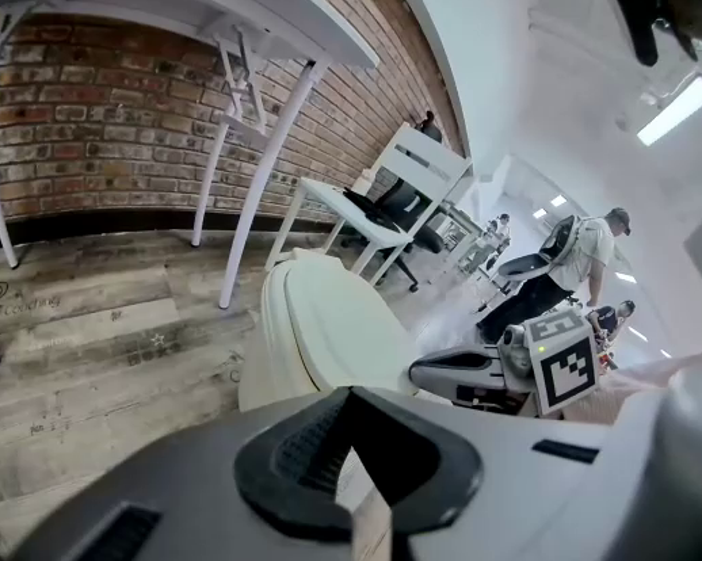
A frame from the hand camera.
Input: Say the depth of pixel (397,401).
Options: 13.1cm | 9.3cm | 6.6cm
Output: 9.3cm
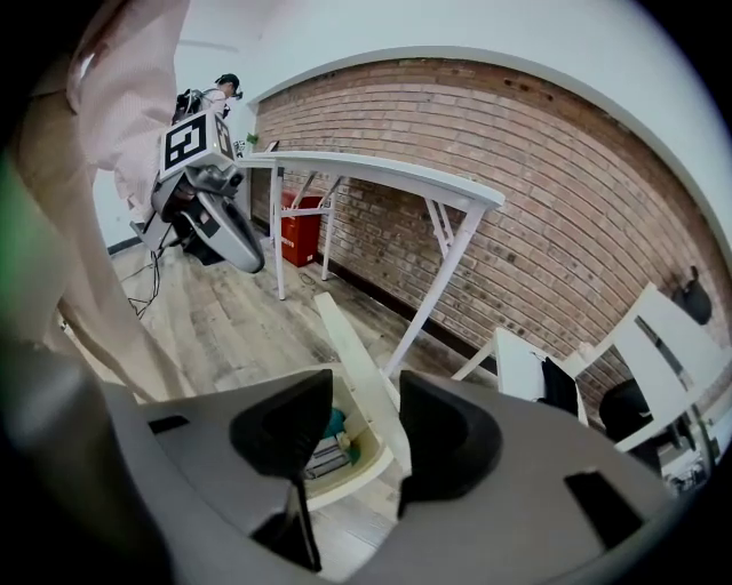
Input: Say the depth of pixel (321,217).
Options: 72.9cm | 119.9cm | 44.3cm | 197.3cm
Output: 119.9cm
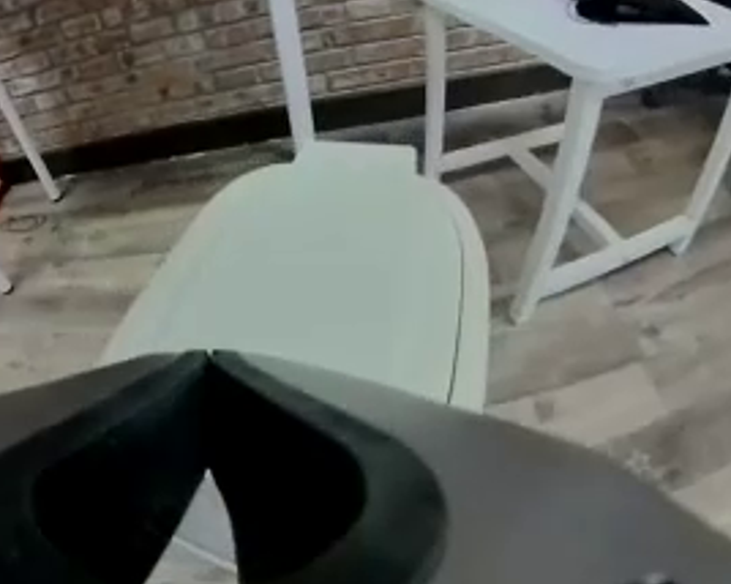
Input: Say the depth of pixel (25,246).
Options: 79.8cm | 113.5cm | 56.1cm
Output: 79.8cm
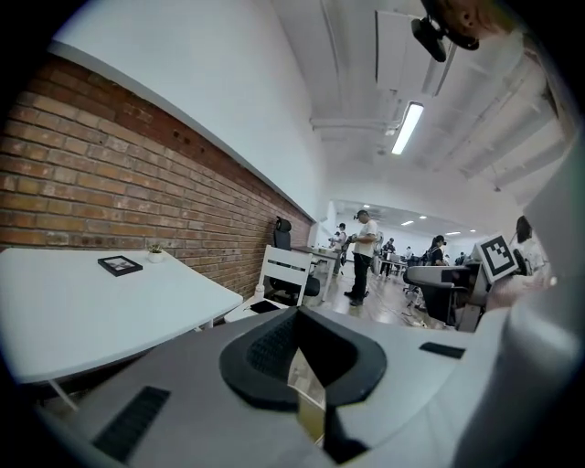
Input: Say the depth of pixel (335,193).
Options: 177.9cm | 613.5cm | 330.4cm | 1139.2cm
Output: 330.4cm
